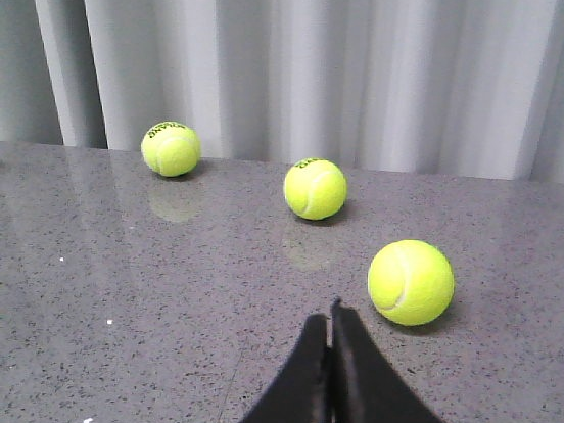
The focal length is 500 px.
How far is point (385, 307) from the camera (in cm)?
38.0
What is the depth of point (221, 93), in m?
0.646
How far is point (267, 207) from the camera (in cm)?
56.7
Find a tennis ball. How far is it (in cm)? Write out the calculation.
Position in the image: (410, 274)
Opposite edges: (368, 283), (454, 283)
Apparent span = 454 - 368 = 86 px
True span: about 6.5 cm
Distance = focal length * true span / apparent span = 500 * 6.5 / 86 = 37.8 cm
